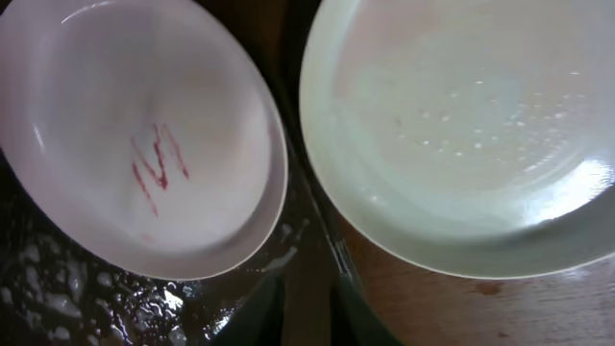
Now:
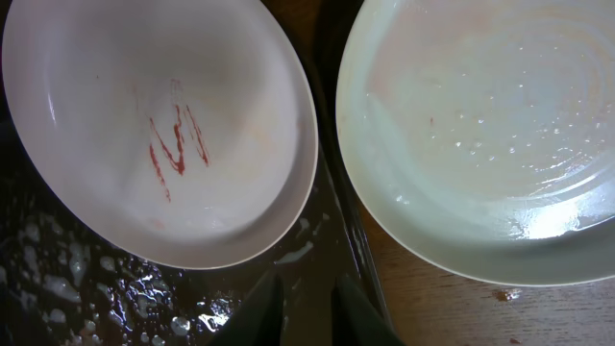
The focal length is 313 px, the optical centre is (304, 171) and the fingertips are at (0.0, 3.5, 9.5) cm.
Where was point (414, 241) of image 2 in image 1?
[391, 241]
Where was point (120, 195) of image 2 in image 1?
[110, 213]
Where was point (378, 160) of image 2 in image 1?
[349, 163]
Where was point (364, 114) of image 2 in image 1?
[332, 119]
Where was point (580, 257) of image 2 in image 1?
[557, 245]
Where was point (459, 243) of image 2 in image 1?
[437, 240]
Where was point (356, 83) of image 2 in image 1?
[320, 89]
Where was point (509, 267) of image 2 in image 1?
[489, 260]
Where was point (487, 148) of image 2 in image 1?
[454, 145]
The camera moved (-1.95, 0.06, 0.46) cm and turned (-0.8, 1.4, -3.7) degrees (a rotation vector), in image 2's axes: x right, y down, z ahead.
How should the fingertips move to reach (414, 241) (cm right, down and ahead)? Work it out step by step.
In image 1: (391, 241)
Lens distortion: small
With the camera's turn undone = (391, 241) rotated by (0.8, -1.4, 3.7) degrees = (378, 241)
Shift in x = 378 - 414 = -36 px
Pixels from centre = 378 - 304 = 74 px
Depth = (focal length × move right - pixels from centre × move ahead) / shift = (313 × (-1.95) - 74 × 0.46) / (-36) = (-610.35 - 34.04) / (-36) = -644.39 / (-36) = 17.9 cm
Right of the camera = (x - centre x) × depth / focal length = (414 - 304) × 17.9 / 313 = 6.3 cm
Down from the camera = (y - centre y) × depth / focal length = (241 - 171) × 17.9 / 313 = 4.0 cm
Offset = (right, down, depth) - fingertips = (6.3, 4.0, 17.9) - (0.0, 3.5, 9.5) = (6.3, 0.5, 8.4) cm
Would closing now pinch that exact spot? no
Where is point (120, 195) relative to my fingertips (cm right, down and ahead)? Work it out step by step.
In image 1: (110, 213)
Lens distortion: small
With the camera's turn undone = (110, 213) rotated by (0.8, -1.4, 3.7) degrees = (97, 196)
Shift in x = 97 - 120 = -23 px
Pixels from centre = 97 - 304 = -207 px
Depth = (focal length × move right - pixels from centre × move ahead) / shift = (313 × (-1.95) - (-207) × 0.46) / (-23) = (-610.35 - (-95.22)) / (-23) = -515.13 / (-23) = 22.4 cm
Right of the camera = (x - centre x) × depth / focal length = (120 - 304) × 22.4 / 313 = -13.2 cm
Down from the camera = (y - centre y) × depth / focal length = (195 - 171) × 22.4 / 313 = 1.7 cm
Offset = (right, down, depth) - fingertips = (-13.2, 1.7, 22.4) - (0.0, 3.5, 9.5) = (-13.2, -1.8, 12.9) cm
Would closing now pinch that exact spot? no
